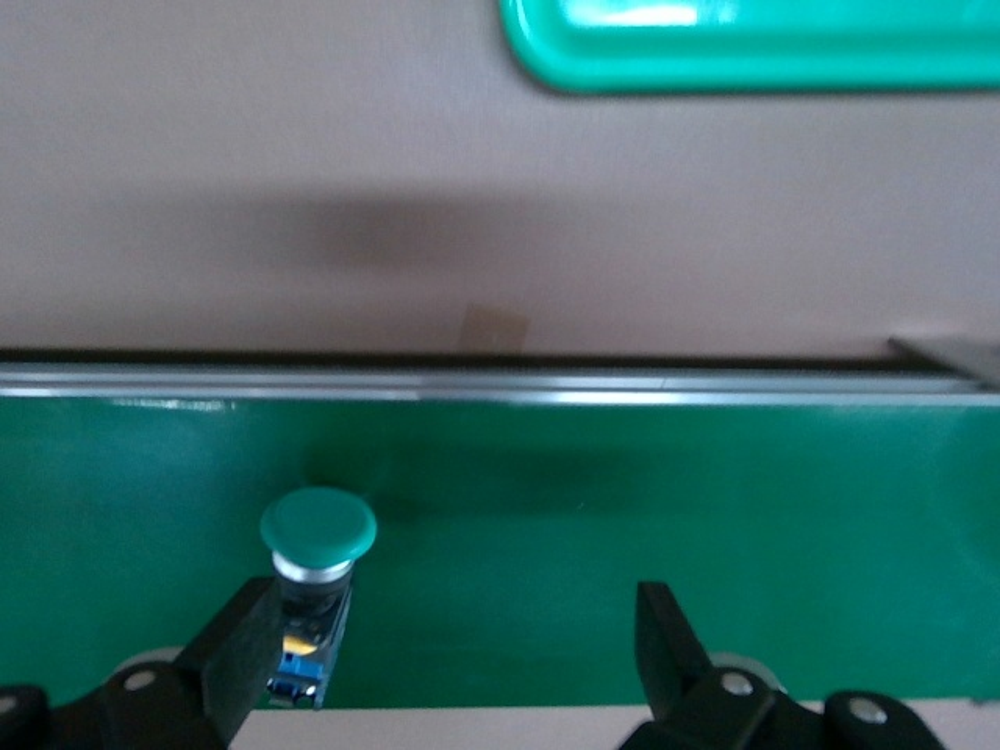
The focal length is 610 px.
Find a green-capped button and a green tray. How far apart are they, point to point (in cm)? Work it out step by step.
Green-capped button: pixel (321, 527), depth ≈ 20.9 cm
Green tray: pixel (582, 46), depth ≈ 22.2 cm
Offset in the image plane ≈ 19.7 cm
Depth offset = 22.2 - 20.9 = 1.3 cm
Distance = sqrt(offset in the image plane^2 + depth offset^2) = sqrt(19.7^2 + 1.3^2) = 19.7 cm
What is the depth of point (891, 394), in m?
0.221
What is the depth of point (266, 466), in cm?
22.0
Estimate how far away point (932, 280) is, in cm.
27.2
